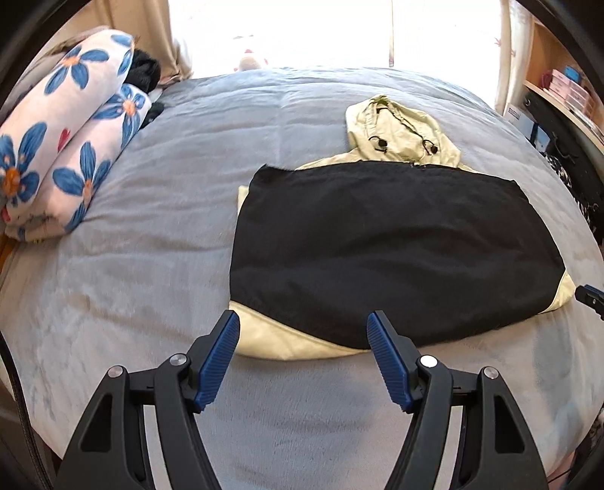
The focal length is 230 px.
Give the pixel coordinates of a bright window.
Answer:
(302, 29)

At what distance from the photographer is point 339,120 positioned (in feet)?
1.54

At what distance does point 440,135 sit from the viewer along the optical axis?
15.68 inches

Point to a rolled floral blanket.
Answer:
[63, 139]

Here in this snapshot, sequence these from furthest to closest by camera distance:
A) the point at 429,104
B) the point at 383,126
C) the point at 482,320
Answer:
1. the point at 429,104
2. the point at 383,126
3. the point at 482,320

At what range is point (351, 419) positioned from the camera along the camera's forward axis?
0.17 metres

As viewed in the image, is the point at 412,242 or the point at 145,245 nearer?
the point at 412,242

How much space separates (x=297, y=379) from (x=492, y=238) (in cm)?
34.3

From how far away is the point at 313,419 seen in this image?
0.576ft

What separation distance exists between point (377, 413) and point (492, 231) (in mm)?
315

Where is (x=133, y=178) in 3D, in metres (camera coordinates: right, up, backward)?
(-0.392, 0.182, -0.420)

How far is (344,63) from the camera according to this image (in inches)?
33.96

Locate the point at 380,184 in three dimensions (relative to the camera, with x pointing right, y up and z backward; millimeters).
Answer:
(119, 105, -319)

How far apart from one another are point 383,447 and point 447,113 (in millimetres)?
827

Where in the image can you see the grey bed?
[150, 264]

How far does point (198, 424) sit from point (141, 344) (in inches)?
4.67

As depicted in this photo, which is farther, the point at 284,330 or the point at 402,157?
the point at 402,157

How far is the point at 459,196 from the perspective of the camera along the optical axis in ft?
1.00

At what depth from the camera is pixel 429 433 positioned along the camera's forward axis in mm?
41

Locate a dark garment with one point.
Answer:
(145, 71)

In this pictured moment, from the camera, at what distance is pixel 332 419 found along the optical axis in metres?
0.17
